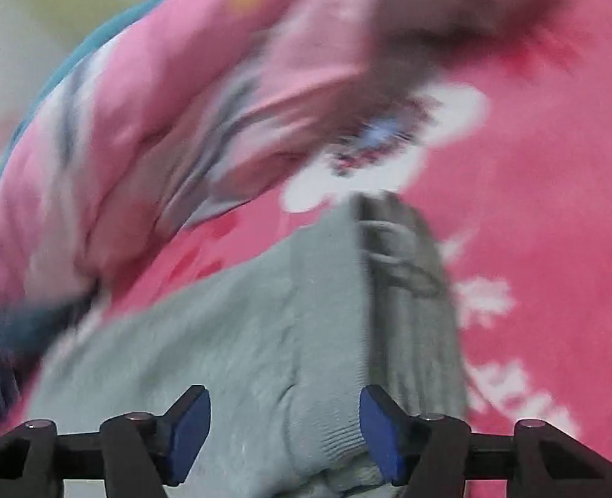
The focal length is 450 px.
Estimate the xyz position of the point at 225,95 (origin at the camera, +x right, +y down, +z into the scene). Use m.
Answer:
(-0.097, -0.190, 0.542)

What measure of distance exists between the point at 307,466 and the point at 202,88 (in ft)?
1.59

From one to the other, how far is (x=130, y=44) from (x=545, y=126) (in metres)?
0.48

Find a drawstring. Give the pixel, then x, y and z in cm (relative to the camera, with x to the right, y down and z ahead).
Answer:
(401, 259), at (5.2, 0.5, 24.9)

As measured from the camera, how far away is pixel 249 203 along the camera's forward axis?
0.56 m

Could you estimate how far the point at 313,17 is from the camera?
46.8 centimetres

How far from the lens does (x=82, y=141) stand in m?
0.53

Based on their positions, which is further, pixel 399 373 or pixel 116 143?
pixel 116 143

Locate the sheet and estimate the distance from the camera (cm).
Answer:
[598,234], 20.8 cm

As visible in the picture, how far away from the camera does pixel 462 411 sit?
0.619ft

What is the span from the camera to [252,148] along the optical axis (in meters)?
0.53

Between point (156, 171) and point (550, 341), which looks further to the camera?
point (156, 171)

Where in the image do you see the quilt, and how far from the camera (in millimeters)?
(180, 111), 554 millimeters

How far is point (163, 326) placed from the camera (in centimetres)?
34.5

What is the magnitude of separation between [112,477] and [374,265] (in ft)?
0.62

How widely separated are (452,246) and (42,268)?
56.9 cm

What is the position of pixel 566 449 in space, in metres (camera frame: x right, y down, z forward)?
(0.050, 0.037, 0.072)

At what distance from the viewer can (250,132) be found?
1.731 ft

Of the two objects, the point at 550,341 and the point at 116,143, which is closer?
the point at 550,341

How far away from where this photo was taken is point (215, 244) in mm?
539
